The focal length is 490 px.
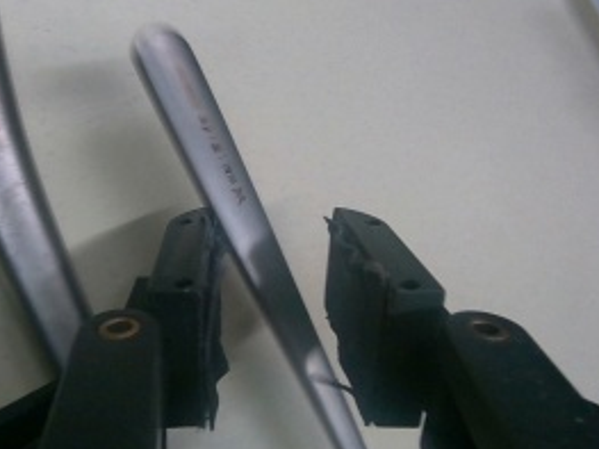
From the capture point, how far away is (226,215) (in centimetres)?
9.1

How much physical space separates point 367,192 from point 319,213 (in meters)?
0.02

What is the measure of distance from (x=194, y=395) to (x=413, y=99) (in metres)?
0.15

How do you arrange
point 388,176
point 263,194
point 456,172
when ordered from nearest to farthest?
point 263,194, point 388,176, point 456,172

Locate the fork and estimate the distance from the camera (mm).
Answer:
[247,235], 91 mm

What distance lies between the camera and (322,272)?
13.3 cm

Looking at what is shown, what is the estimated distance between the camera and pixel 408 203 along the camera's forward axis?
0.546 ft

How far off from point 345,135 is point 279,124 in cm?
2.6

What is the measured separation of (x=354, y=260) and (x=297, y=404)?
44 millimetres

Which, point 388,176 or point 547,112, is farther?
point 547,112

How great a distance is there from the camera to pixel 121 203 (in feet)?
0.33

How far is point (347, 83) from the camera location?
0.544ft

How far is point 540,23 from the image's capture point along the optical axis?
0.30 metres

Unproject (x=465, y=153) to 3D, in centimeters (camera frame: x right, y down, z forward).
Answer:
(6.2, -2.7, 20.0)

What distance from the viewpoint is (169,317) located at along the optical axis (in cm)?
7.0

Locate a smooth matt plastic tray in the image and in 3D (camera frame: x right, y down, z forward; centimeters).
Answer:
[449, 108], at (5.7, -4.5, 20.2)

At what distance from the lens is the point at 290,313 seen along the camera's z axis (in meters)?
0.09

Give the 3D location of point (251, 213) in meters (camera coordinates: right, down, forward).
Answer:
(-0.009, -0.002, 0.093)
